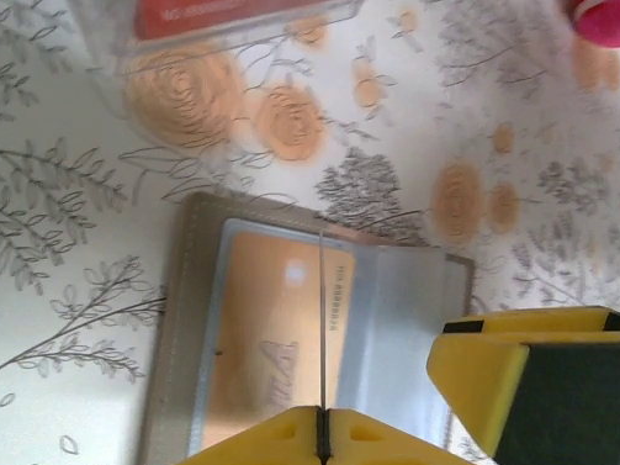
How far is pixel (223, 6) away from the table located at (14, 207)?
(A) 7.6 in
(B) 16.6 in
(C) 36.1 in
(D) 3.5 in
(D) 3.5 in
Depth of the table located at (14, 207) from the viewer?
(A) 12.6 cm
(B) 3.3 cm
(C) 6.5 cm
(A) 12.6 cm
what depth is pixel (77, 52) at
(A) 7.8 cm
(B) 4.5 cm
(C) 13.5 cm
(C) 13.5 cm
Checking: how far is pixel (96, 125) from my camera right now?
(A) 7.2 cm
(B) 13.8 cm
(B) 13.8 cm
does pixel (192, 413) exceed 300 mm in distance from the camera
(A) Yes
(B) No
(B) No
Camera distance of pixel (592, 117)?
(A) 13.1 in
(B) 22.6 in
(A) 13.1 in
